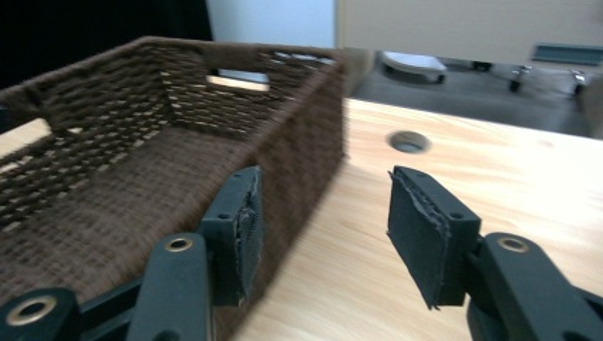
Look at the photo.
viewer distance to point (179, 111):
40.7 cm
which nearer point (571, 171) or point (515, 283):
Point (515, 283)
measured distance point (576, 104) to point (179, 111):
195.2 cm
